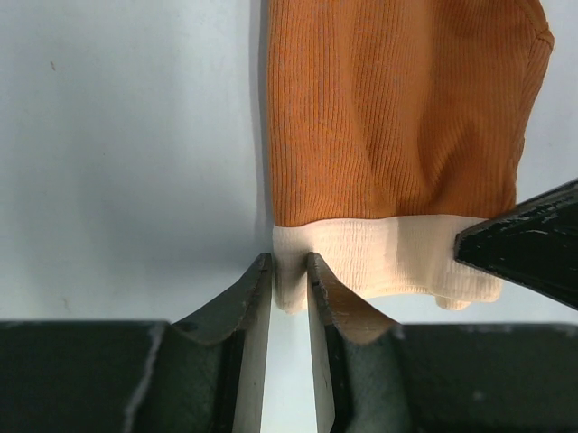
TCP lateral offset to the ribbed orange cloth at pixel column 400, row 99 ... Right: 5 centimeters
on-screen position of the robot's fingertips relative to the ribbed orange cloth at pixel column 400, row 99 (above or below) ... Below
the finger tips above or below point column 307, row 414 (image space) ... Above
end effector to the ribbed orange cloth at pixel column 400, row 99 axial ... 5 centimeters
